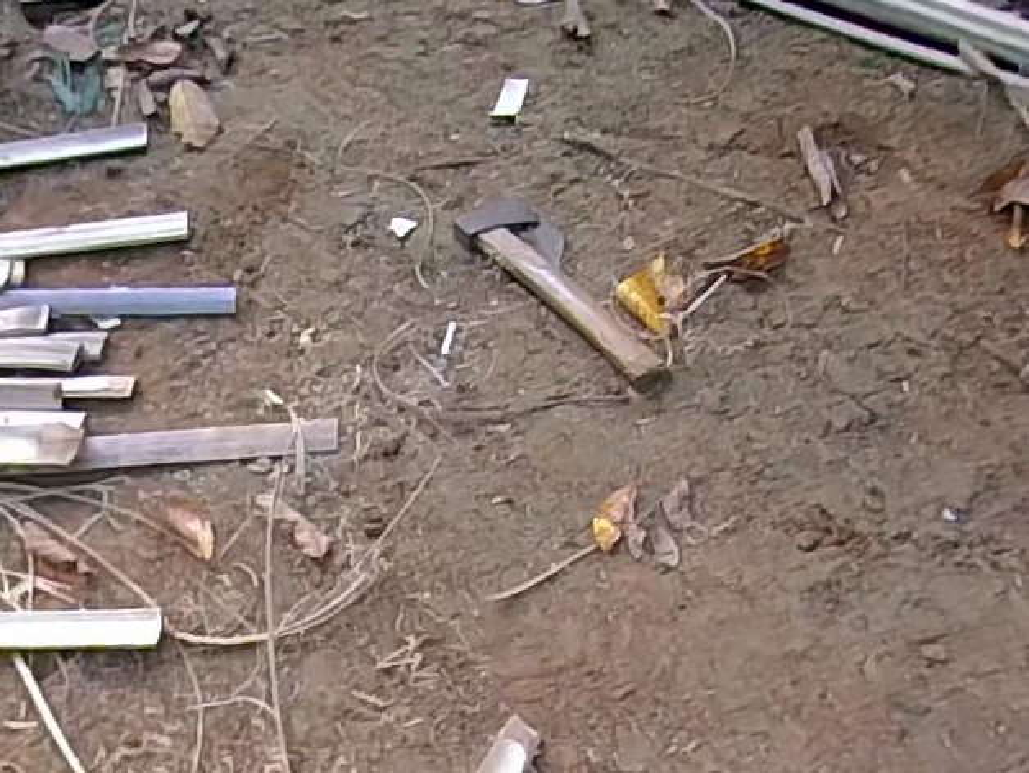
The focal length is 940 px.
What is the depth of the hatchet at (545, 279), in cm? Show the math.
Edge pixels: (472, 209), (669, 373)
Actual span ≈ 24.9 cm
Span in pixels = √((669 − 472)² + (373 − 209)²) = 256 px
Distance from the camera = focal length × actual span ÷ span in pixels = 940 × 24.9 ÷ 256 = 91.4 cm
